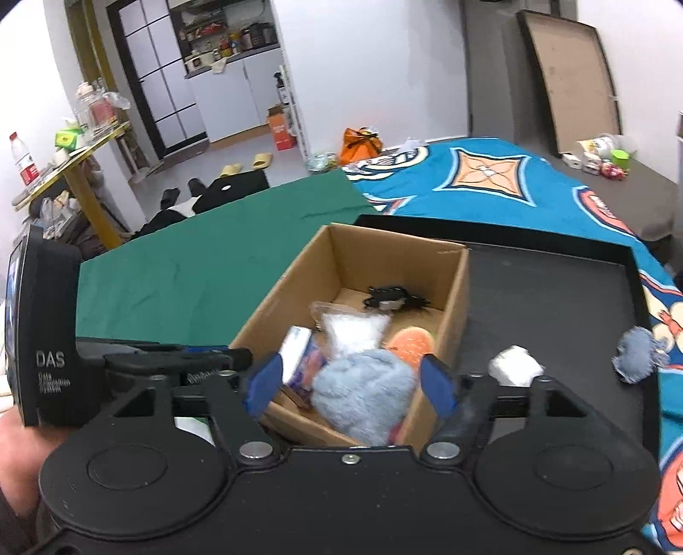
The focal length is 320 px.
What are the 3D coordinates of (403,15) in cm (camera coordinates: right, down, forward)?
(25.6, -129.0, 112.9)

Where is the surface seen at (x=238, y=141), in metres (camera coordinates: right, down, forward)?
(-0.991, -1.226, 2.500)

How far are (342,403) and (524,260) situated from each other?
1.039 ft

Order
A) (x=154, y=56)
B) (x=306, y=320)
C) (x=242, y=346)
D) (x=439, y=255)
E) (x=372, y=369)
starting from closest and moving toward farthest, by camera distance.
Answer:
(x=372, y=369) → (x=242, y=346) → (x=439, y=255) → (x=306, y=320) → (x=154, y=56)

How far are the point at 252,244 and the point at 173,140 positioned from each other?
3.118 meters

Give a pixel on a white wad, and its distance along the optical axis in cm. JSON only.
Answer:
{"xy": [515, 365], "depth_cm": 26.3}

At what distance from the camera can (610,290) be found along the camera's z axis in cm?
31.5

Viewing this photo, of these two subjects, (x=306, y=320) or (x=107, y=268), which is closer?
(x=306, y=320)

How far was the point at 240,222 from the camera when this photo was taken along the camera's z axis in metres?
0.606

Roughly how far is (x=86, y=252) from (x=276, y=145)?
4.745 feet

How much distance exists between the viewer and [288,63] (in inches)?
48.26

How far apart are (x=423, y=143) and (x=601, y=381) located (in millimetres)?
1442

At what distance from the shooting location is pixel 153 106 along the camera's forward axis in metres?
2.419

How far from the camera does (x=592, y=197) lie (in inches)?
18.17

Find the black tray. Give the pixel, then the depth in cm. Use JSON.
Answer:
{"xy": [555, 299], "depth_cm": 33.1}

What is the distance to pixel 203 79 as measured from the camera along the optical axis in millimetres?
2046

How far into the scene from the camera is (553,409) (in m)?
0.074

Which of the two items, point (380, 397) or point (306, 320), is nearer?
point (380, 397)

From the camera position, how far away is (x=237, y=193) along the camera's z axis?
48.18 inches

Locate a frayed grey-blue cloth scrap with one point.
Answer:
(638,354)
